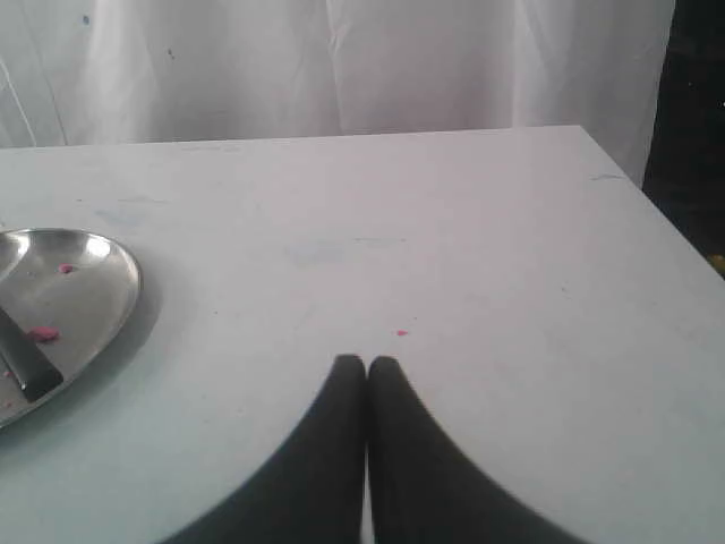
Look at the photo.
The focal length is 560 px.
Question: Point to a plate.
Answer: [97, 283]

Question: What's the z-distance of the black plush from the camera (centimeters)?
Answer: not visible

Question: I'd like the distance from the camera to the point at [144, 186]. In centimeters, please.
Answer: 59.1cm

